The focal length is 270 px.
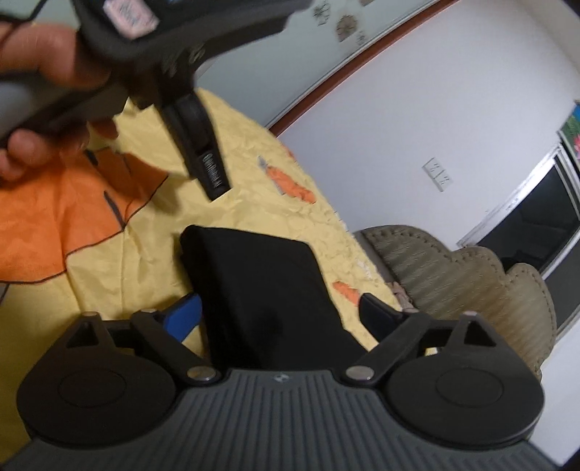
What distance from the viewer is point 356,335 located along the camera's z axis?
1.150 ft

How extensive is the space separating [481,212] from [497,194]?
6.15 inches

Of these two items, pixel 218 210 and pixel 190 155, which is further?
pixel 218 210

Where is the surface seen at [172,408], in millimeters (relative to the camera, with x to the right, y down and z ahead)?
(-22, 36, 43)

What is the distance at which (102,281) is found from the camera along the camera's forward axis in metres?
0.114

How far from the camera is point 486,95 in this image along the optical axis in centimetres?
110.0

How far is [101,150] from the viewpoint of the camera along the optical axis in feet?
0.531

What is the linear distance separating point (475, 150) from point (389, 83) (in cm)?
62.4

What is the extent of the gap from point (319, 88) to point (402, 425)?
5.338ft

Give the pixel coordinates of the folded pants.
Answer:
(268, 290)

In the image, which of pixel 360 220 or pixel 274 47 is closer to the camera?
pixel 274 47

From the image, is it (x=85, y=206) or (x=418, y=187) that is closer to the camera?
(x=85, y=206)

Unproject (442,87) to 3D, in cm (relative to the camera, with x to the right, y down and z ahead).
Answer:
(92.7, -84.3, 119.9)

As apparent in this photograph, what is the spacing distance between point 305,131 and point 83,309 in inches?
61.05

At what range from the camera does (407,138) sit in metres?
1.309

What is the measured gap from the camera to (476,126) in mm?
1157

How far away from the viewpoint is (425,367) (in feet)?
0.179

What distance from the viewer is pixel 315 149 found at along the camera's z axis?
4.881ft
